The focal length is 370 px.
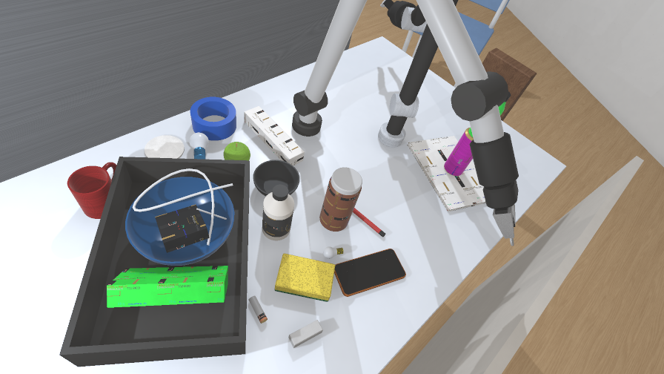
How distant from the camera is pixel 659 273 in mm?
1934

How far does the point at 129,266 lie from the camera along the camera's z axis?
2.290ft

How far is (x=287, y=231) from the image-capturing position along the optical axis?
2.565 ft

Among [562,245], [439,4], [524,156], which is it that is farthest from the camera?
[524,156]

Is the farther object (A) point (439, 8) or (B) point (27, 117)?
(B) point (27, 117)

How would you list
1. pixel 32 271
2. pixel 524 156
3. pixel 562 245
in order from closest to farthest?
pixel 32 271, pixel 562 245, pixel 524 156

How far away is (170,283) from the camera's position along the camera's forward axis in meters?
0.604

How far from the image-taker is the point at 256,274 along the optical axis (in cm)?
73.6

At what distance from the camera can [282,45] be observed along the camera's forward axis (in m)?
1.274

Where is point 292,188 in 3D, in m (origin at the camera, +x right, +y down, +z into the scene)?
(-0.092, 0.004, 0.863)

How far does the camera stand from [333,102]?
3.604 ft

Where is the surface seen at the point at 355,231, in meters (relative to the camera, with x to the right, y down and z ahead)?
(0.053, 0.100, 0.839)

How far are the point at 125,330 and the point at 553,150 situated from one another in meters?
2.571

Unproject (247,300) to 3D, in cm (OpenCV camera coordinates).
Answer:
(-15.9, 21.4, 70.2)

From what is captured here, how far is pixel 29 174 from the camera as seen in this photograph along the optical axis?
78.2 centimetres

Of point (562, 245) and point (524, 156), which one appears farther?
point (524, 156)

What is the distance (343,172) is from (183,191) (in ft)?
1.116

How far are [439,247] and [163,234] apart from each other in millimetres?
584

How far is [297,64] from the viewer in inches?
54.99

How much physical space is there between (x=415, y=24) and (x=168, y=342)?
0.892m

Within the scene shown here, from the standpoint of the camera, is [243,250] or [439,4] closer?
[439,4]

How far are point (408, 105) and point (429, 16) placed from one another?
0.365 meters

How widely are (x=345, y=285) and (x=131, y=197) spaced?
0.488 meters
